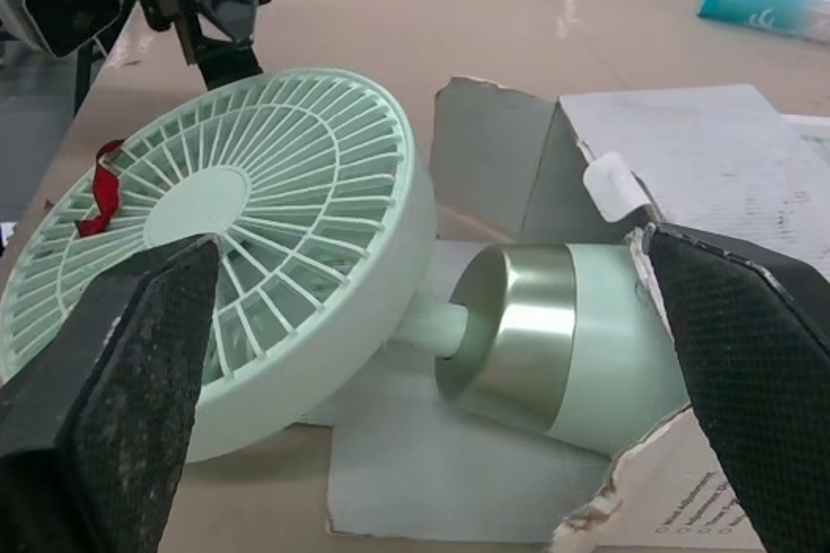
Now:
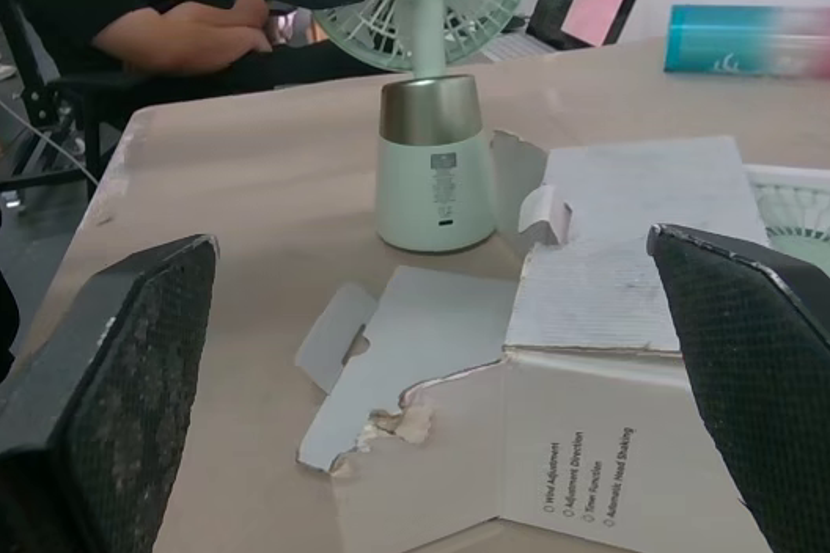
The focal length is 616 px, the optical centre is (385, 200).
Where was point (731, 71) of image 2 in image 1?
[765, 27]
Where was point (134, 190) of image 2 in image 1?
[158, 43]
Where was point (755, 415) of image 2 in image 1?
on the gripper
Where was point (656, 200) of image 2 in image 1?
[724, 111]
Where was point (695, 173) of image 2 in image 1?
[762, 94]
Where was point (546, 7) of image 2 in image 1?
out of view
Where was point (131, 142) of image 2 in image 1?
out of view
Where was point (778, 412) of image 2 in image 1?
on the gripper
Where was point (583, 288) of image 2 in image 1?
[658, 174]
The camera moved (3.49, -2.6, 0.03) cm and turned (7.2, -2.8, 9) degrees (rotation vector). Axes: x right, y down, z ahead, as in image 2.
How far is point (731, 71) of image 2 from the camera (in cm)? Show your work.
Match in image 1: (765, 27)
Lens distortion: small
Corrected for the turn = (765, 27) rotated by (-7.2, 2.8, -9) degrees = (768, 45)
Parallax in x = 768 - 731 = 37 px
Pixels from centre = 768 - 385 = 383 px
Depth = (focal length × move right - pixels from centre × move ahead) / parallax = (616 × 3.49 - 383 × 0.03) / 37 = (2149.84 - 11.49) / 37 = 2138.35 / 37 = 57.8 cm
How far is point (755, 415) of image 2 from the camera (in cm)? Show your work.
Match in image 1: it moves with the camera, so can't triangulate
Depth by eye ≈ 7.3 cm
